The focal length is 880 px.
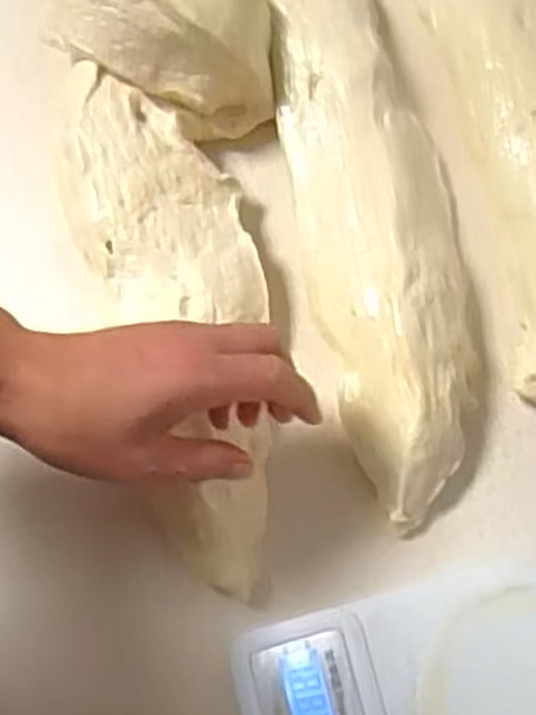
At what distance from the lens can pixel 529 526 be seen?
0.488m

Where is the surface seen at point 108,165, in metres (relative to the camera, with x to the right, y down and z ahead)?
(-0.093, -0.114, 0.521)

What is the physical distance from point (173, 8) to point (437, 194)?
196mm

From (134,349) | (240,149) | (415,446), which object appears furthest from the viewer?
(240,149)

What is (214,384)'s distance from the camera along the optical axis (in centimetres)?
38.5

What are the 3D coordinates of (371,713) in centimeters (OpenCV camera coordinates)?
(5.3, 17.7, 44.4)

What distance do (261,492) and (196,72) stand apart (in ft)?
0.820

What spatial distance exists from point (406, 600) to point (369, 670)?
40mm

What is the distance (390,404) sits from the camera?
47.8 centimetres

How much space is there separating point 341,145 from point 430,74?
0.111 meters

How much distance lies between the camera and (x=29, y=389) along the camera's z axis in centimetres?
36.8

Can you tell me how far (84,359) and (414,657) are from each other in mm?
226

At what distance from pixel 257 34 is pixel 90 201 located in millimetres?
149

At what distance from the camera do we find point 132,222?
51.4 cm

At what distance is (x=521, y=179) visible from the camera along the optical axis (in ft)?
1.731

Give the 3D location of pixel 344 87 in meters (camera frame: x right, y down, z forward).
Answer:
(0.049, -0.170, 0.545)

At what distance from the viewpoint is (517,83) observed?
1.762 ft

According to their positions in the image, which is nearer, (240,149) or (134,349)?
(134,349)

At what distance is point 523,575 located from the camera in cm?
45.1

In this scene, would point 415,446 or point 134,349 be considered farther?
point 415,446

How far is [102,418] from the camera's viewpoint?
0.368 m

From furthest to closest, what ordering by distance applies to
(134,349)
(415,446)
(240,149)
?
1. (240,149)
2. (415,446)
3. (134,349)
